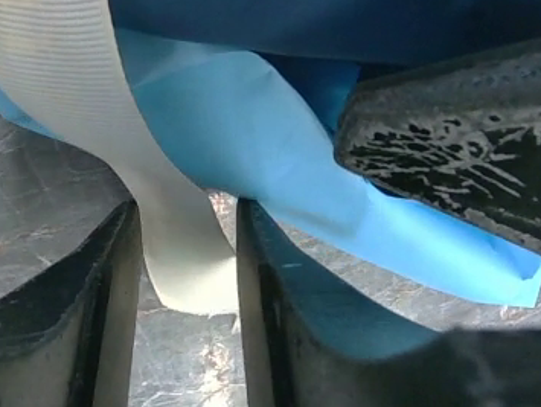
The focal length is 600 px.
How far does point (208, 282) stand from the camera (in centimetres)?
16.5

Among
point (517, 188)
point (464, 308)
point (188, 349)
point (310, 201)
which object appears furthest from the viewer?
point (464, 308)

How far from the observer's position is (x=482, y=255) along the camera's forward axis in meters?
0.15

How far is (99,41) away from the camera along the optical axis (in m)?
0.08

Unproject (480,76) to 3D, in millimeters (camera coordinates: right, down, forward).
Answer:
(21, -13, 62)

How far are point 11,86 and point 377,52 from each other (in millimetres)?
57

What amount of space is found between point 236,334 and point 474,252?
0.242 ft

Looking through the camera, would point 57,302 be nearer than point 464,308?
Yes

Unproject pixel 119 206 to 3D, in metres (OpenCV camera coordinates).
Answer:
(-0.035, 0.001, 0.138)

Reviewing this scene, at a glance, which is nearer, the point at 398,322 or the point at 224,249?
the point at 398,322

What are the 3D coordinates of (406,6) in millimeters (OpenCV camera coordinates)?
(17, -25, 77)

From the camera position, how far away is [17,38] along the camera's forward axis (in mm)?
83

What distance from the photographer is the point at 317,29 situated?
0.08m

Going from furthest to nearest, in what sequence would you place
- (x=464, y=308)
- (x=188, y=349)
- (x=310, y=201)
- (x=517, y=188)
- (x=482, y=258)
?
(x=464, y=308) → (x=188, y=349) → (x=482, y=258) → (x=310, y=201) → (x=517, y=188)

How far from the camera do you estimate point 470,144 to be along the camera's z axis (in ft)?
0.22

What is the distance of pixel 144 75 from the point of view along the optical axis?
0.10 meters

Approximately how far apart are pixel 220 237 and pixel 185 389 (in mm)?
57

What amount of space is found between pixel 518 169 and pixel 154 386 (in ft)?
0.46

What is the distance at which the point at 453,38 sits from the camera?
0.08 meters

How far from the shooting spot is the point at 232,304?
17.5 centimetres

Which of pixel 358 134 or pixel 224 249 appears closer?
pixel 358 134

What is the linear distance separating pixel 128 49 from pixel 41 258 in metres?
0.07

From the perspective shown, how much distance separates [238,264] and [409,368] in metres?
0.10
